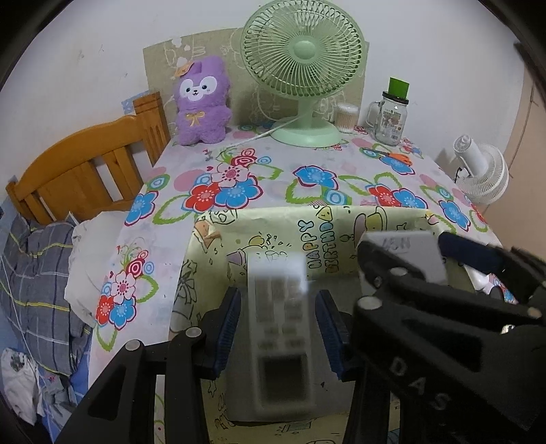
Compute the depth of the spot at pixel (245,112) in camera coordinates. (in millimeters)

491 mm

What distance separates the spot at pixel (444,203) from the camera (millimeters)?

312 mm

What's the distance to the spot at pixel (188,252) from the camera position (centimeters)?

11.7 cm

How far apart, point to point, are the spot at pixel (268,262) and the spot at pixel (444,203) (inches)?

14.9 in

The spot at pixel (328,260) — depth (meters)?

0.175 m

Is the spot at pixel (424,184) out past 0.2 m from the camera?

yes

